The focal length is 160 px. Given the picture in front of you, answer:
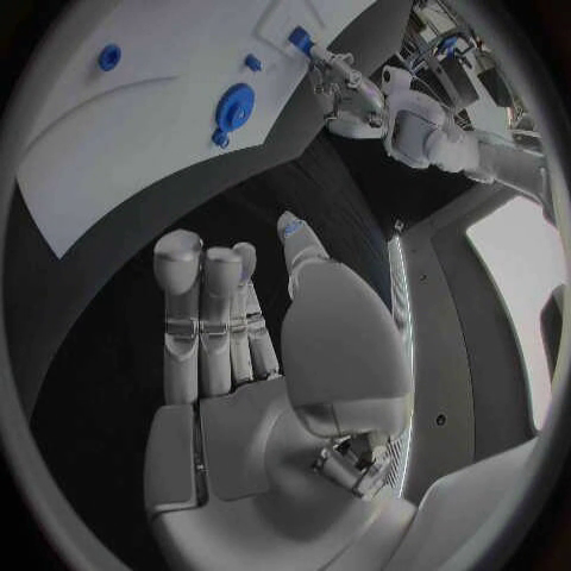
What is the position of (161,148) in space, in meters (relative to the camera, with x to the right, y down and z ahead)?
(-0.133, -0.122, 0.125)

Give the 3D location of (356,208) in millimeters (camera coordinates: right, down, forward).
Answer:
(986, -795, 1879)

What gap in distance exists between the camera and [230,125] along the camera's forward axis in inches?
6.62

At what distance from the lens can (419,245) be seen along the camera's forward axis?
188.8cm

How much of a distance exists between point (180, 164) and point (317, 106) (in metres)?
0.411

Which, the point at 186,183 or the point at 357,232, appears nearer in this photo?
the point at 186,183

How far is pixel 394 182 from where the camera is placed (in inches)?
78.50

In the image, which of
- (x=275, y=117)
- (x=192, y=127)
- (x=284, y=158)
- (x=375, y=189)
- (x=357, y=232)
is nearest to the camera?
(x=192, y=127)

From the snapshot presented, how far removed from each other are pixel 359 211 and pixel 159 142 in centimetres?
228.6

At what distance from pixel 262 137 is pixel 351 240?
1454 millimetres

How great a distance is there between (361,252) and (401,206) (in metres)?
1.471

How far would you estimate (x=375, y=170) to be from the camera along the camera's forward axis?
6.829 feet

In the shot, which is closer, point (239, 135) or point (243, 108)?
point (243, 108)

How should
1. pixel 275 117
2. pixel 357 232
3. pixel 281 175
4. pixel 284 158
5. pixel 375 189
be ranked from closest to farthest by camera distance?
pixel 275 117
pixel 284 158
pixel 281 175
pixel 357 232
pixel 375 189

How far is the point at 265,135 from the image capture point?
0.972 feet

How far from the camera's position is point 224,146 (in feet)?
0.625

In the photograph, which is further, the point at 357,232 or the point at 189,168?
the point at 357,232

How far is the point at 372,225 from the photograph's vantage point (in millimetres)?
2192

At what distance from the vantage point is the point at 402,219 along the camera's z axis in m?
2.222

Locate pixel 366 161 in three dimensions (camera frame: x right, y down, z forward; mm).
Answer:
(1383, -1588, 2076)

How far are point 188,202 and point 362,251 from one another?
69.02 inches

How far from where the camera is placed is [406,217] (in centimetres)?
216.2

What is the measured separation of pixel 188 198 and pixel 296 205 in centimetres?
94.5
